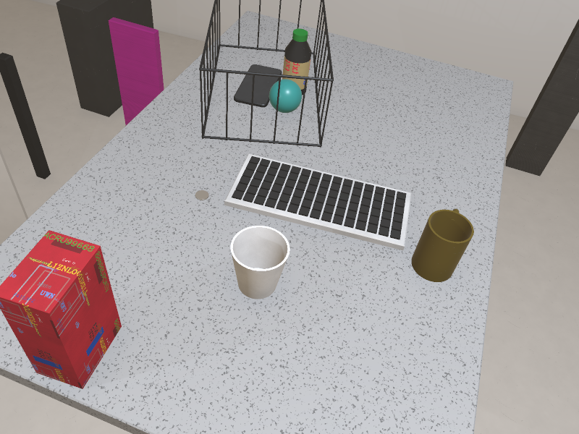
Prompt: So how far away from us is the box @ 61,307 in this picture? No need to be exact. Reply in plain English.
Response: About 51 centimetres from the camera.

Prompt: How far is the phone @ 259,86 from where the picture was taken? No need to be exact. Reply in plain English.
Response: 109 centimetres, roughly.

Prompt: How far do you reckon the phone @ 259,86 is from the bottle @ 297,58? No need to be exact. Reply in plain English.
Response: Close to 11 centimetres.

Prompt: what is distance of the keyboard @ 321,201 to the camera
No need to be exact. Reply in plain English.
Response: Approximately 85 centimetres.

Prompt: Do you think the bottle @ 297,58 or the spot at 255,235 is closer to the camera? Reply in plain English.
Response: The spot at 255,235 is the nearer one.

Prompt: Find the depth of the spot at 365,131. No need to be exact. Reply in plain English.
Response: Close to 103 centimetres.

